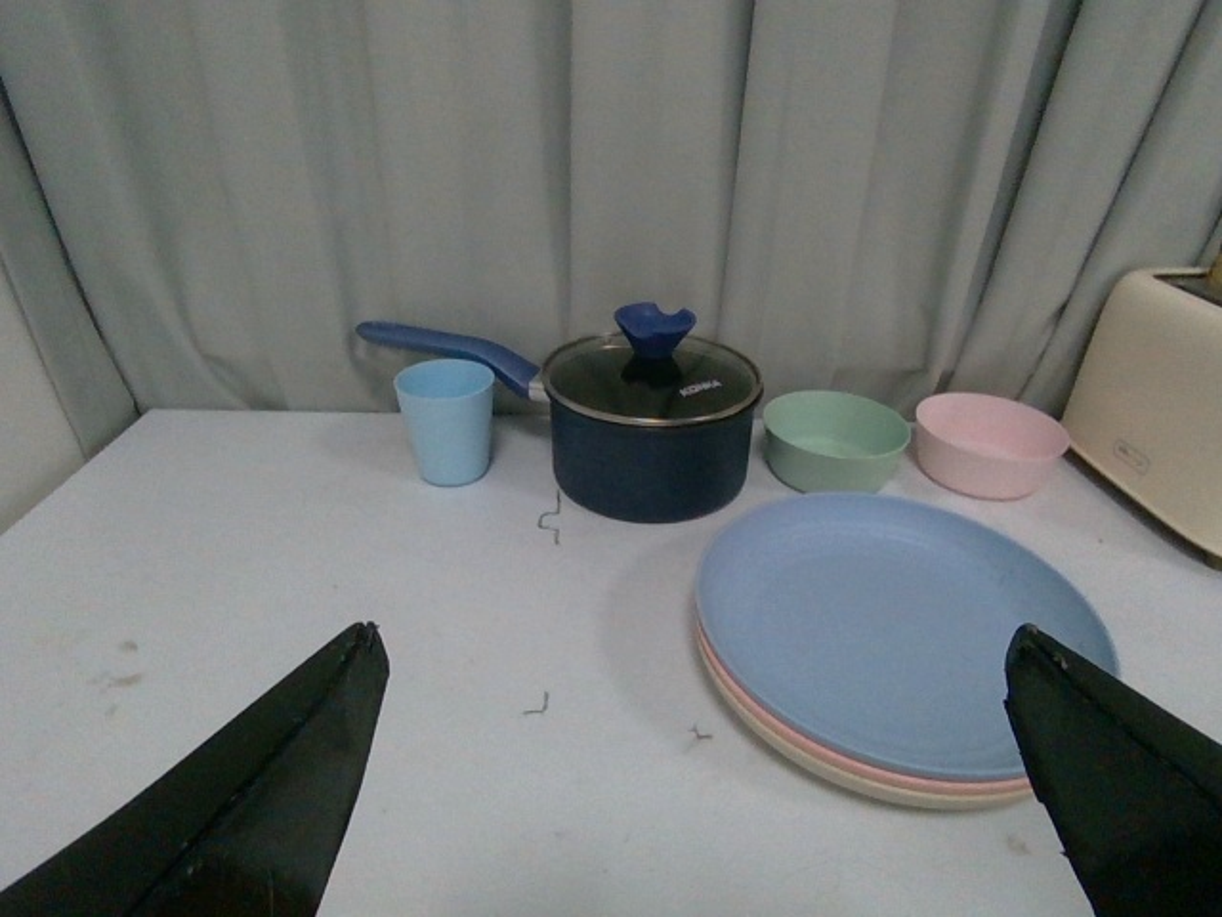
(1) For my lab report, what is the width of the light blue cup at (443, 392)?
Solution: 6.3 cm
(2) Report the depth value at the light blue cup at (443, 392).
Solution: 61.8 cm
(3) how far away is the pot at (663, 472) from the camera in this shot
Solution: 54.5 cm
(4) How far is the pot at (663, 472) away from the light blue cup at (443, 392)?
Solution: 19.8 cm
